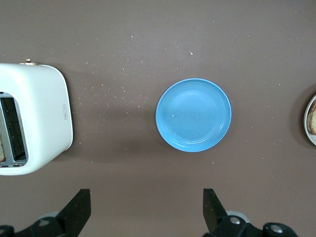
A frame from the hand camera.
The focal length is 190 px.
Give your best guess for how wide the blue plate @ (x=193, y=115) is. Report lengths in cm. ~20.0 cm.
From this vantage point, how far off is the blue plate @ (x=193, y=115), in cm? ~51.9 cm.
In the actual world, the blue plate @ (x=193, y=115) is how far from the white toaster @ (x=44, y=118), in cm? ~35.2 cm.
